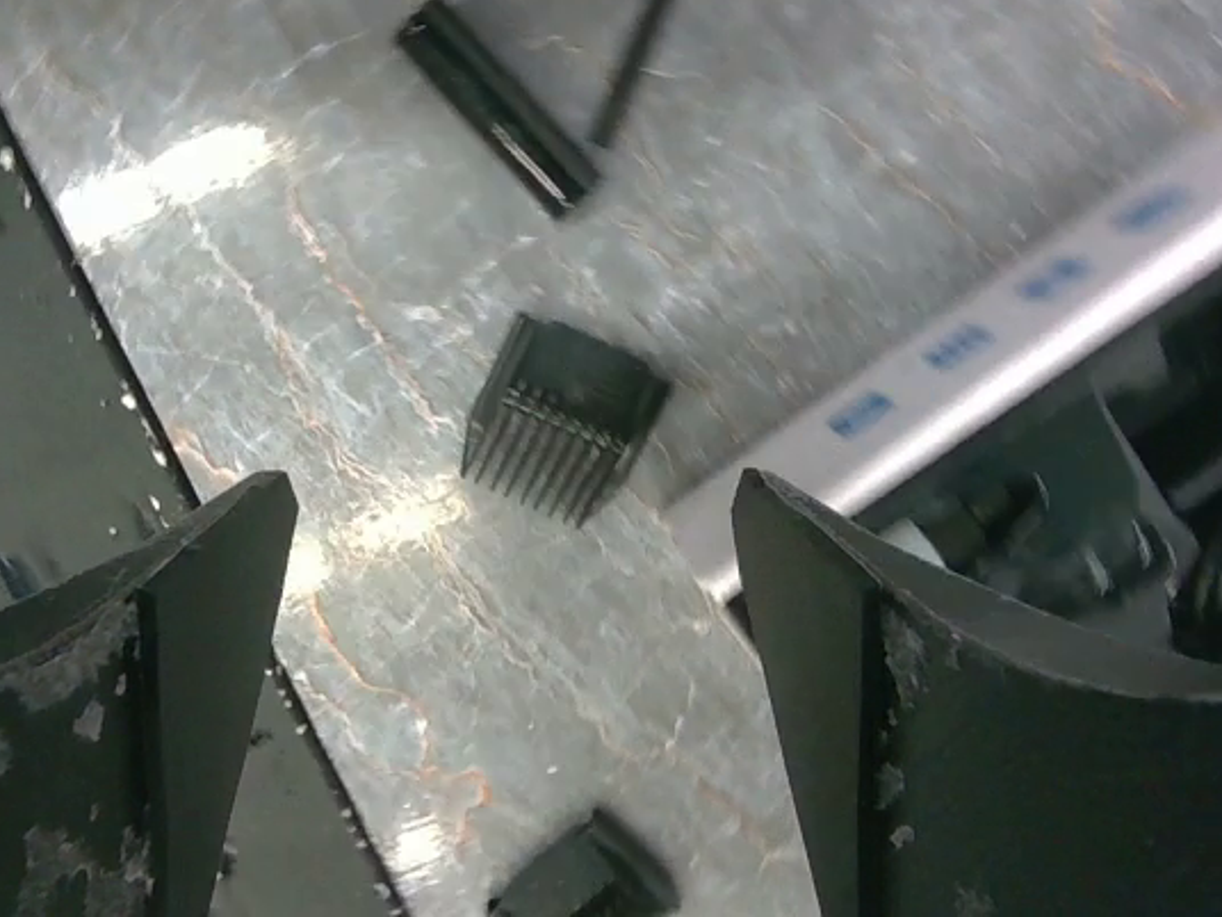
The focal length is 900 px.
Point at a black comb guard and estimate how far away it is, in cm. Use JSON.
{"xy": [566, 409], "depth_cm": 25.2}
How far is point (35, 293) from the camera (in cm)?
25.6
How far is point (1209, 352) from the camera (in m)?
0.24
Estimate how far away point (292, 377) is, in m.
0.26
